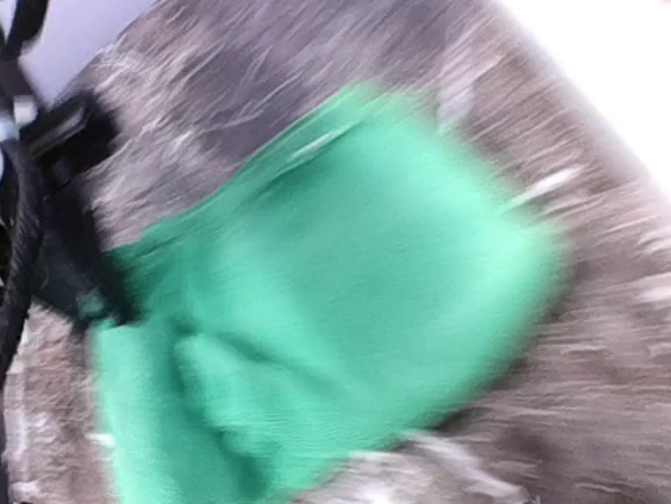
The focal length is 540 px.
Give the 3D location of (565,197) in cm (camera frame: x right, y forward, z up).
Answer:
(10.1, 22.0, 2.4)

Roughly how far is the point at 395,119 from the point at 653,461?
0.183 metres

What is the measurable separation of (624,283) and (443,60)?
16.0 centimetres

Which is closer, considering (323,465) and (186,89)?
(323,465)

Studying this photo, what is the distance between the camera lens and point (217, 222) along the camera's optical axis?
10.42 inches

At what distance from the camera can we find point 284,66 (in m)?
0.335

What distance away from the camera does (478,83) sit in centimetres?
26.8

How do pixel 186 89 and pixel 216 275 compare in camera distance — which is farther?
pixel 186 89

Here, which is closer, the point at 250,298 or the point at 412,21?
the point at 250,298

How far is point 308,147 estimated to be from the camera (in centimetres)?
25.9

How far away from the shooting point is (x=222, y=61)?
36.7cm

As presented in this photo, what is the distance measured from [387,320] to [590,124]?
5.35 inches

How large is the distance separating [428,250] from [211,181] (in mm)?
151

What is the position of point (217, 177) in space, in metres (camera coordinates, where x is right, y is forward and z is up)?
(-0.069, 0.306, 0.044)

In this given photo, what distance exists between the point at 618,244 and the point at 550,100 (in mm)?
84

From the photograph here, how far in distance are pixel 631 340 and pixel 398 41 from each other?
8.46 inches

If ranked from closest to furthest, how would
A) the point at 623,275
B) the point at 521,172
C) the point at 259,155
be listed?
the point at 623,275 → the point at 521,172 → the point at 259,155

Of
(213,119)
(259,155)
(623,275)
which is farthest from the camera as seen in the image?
(213,119)

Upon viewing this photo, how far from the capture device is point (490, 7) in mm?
292

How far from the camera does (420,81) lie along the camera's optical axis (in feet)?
0.930

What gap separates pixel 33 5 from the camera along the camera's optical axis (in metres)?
0.162

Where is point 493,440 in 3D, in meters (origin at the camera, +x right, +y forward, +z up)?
(0.060, 0.185, -0.069)

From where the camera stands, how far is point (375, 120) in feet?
0.819
